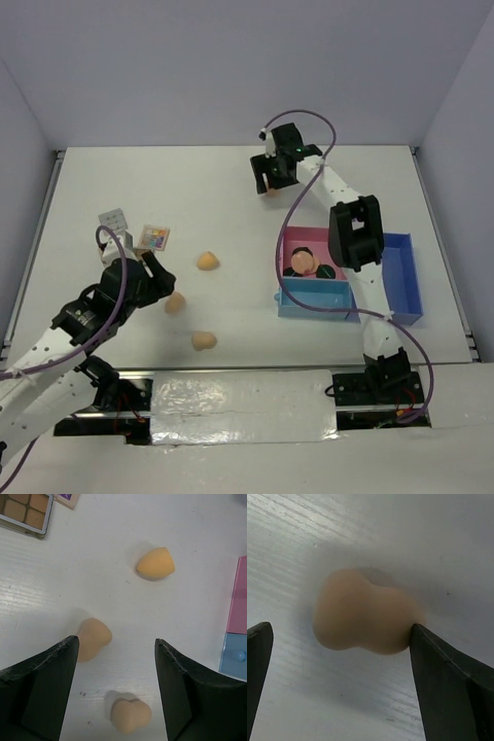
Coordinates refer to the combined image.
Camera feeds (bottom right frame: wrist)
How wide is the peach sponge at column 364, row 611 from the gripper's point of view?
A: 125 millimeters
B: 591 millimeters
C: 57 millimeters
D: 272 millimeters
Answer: C: 57 millimeters
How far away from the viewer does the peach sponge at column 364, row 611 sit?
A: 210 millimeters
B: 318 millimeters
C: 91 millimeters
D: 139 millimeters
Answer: D: 139 millimeters
